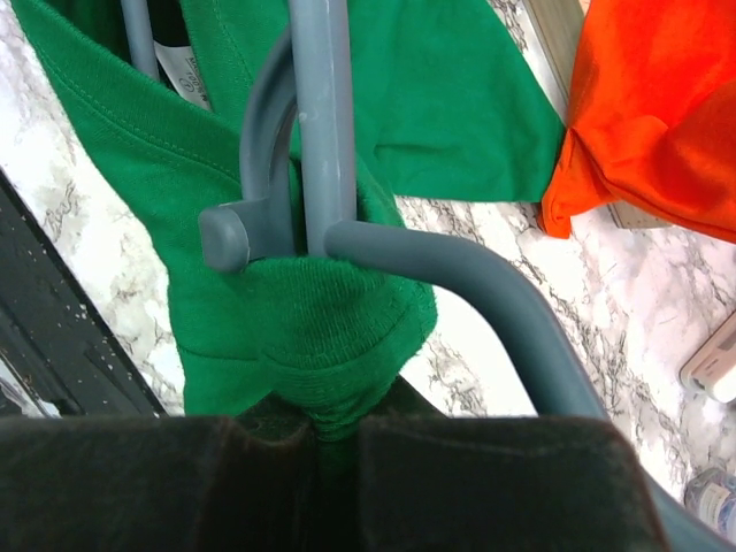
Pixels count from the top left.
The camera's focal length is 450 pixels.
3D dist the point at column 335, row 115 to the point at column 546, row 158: 13 inches
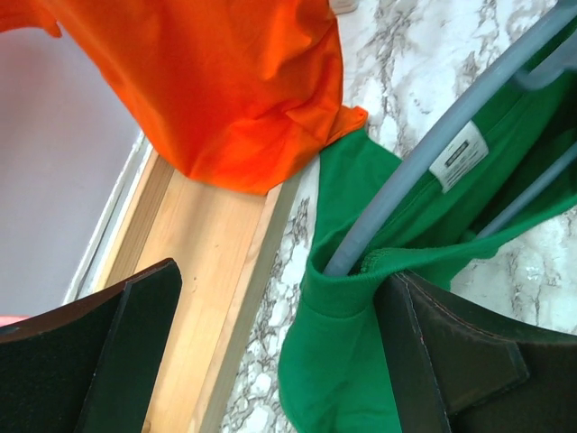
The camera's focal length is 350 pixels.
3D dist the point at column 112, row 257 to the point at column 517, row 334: 22 inches
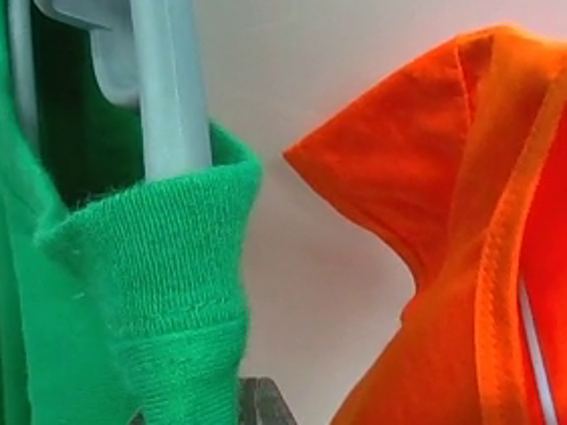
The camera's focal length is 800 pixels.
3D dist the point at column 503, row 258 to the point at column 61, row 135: 5 inches
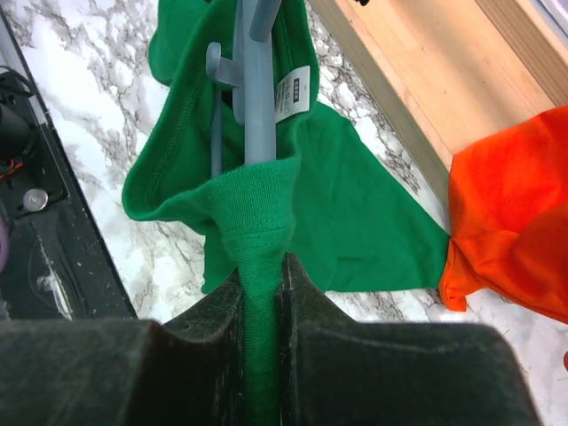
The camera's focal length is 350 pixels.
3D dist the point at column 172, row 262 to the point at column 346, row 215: 9 inches
